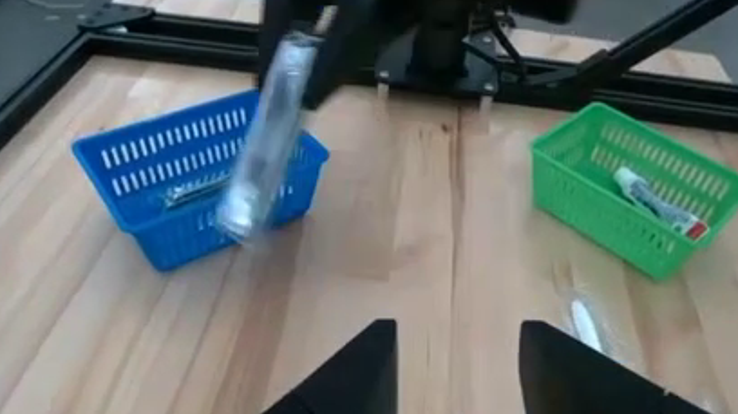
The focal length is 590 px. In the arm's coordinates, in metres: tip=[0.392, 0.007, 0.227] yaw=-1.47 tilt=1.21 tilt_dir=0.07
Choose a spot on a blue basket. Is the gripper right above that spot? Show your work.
Blue basket: at (172, 150)
Spot straight below the gripper: below the picture
Error right in the picture ≈ -0.185 m
Error up in the picture ≈ 0.331 m
Picture right, in the arm's axes = (cos(yaw), sin(yaw)) = (cos(-1.47), sin(-1.47)) = (0.101, -0.995)
Picture up, in the arm's axes = (-sin(yaw), cos(yaw)) = (0.995, 0.101)
Move = error right × picture right + error up × picture up = -0.185 × (0.101, -0.995) + 0.331 × (0.995, 0.101) = (0.311, 0.218) m
New position = tip + move = (0.392, 0.007) + (0.311, 0.218) = (0.703, 0.225) m
Distance to move = √(0.311² + 0.218²) = 0.380 m
Lined up (within 0.02 m)? 0.380 ≥ 0.02, so no
